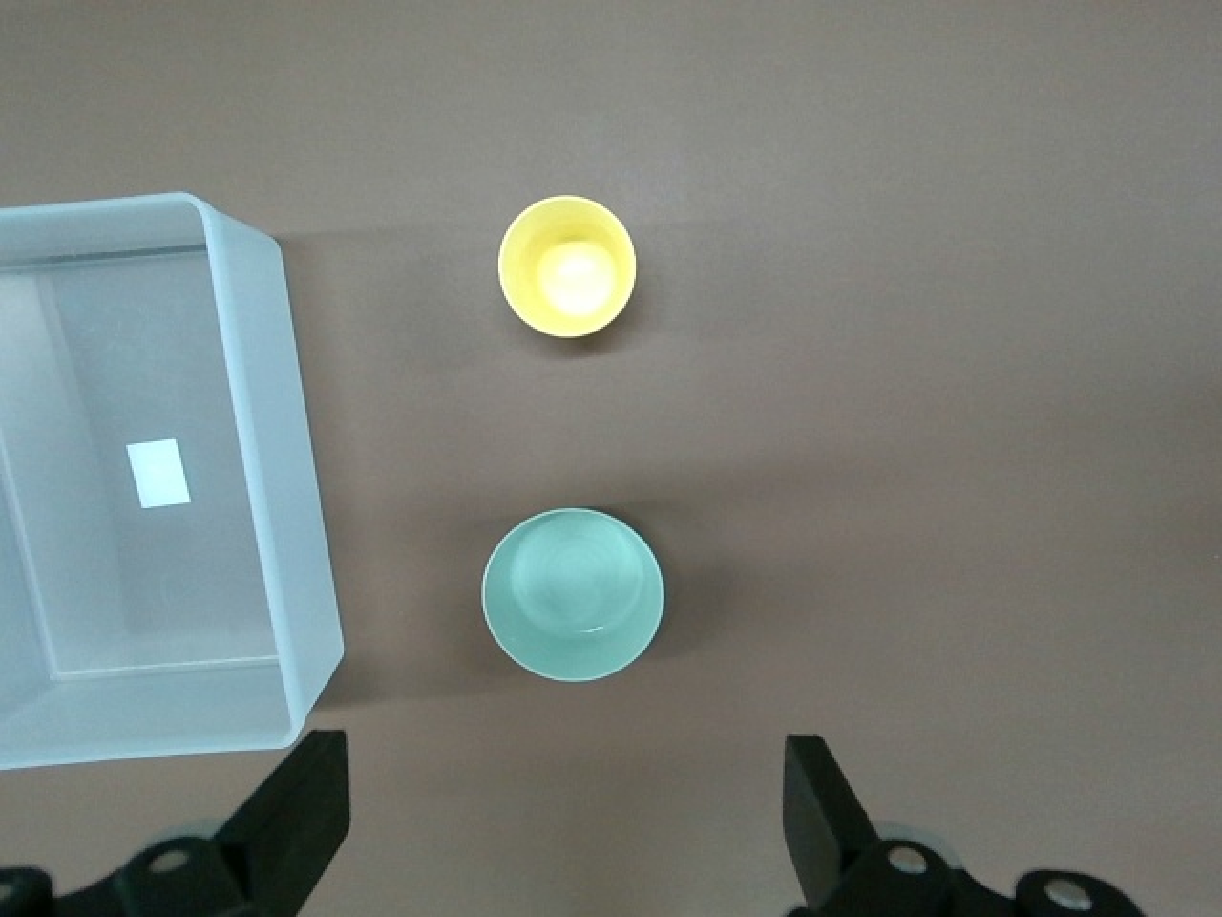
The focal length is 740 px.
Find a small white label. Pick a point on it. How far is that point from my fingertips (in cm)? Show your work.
Where the fingertips would meet: at (570, 746), depth ≈ 16.4 cm
Small white label: at (159, 476), depth ≈ 49.2 cm
Ahead = object depth - fingertip depth = 49.2 - 16.4 = 32.8 cm
Right of the fingertips ≈ -29.6 cm
Down from the fingertips ≈ -5.6 cm
Distance = √(ahead² + right² + down²) = √(32.8² + (-29.6)² + (-5.6)²) = 44.5 cm
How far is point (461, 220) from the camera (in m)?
0.469
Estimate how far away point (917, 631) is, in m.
0.522
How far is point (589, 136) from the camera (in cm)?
46.0
